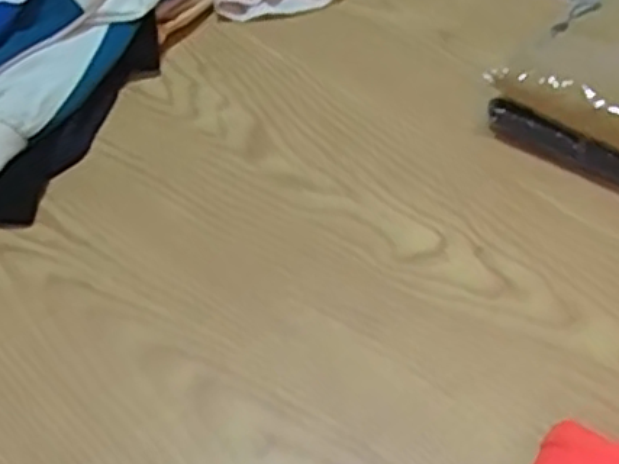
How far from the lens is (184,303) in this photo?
0.479m

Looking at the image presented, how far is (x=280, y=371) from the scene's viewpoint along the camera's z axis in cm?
44.4

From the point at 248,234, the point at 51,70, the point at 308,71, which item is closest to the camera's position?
the point at 248,234

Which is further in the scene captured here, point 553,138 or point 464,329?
point 553,138

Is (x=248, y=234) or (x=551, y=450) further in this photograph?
(x=248, y=234)

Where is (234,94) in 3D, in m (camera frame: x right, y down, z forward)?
(-0.057, -0.104, 0.619)

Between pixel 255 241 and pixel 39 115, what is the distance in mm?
186

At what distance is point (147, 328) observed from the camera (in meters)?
0.466

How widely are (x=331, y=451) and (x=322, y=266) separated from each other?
11.9 cm

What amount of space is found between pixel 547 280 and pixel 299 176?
0.587 ft

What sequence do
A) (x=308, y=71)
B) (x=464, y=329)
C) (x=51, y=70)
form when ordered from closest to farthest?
(x=464, y=329) → (x=51, y=70) → (x=308, y=71)

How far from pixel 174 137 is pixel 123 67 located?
8.4 cm

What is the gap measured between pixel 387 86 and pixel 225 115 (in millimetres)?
128

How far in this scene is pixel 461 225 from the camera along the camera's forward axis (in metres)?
0.519

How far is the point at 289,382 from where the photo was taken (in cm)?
43.9

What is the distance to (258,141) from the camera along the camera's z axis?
22.83 inches

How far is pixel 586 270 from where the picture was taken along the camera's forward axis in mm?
485

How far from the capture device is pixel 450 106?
60.2 centimetres

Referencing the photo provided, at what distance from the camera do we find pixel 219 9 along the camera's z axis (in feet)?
2.303

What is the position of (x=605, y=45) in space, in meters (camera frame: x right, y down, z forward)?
(0.206, -0.129, 0.558)

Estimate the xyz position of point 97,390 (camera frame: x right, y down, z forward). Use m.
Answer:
(-0.112, 0.084, 0.440)

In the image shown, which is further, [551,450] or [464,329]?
[464,329]

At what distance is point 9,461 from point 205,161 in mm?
231
